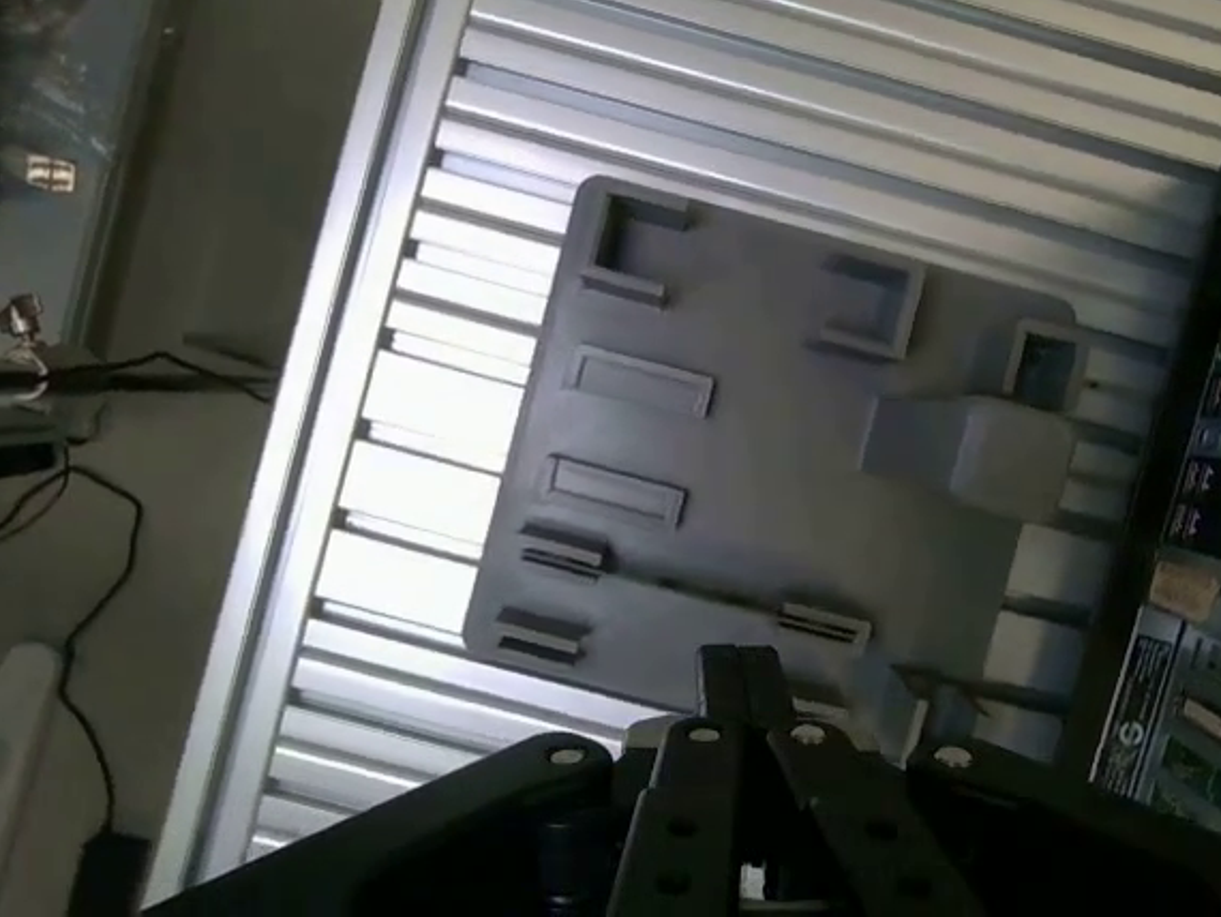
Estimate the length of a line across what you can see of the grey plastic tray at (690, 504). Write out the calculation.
Actual size ≈ 21.4 cm
Edge pixels: (524, 413), (1015, 542)
Size in pixels = √((1015 − 524)² + (542 − 413)²) = 508 px
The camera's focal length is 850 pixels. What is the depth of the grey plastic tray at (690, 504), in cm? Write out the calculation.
Depth = focal length × actual size ÷ size in pixels = 850 × 21.4 ÷ 508 = 35.8 cm
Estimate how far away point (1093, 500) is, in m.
0.363
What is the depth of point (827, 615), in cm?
33.4
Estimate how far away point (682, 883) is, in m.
0.075
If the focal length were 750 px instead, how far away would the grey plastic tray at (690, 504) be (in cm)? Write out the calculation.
Depth = focal length × actual size ÷ size in pixels = 750 × 21.4 ÷ 508 = 31.6 cm
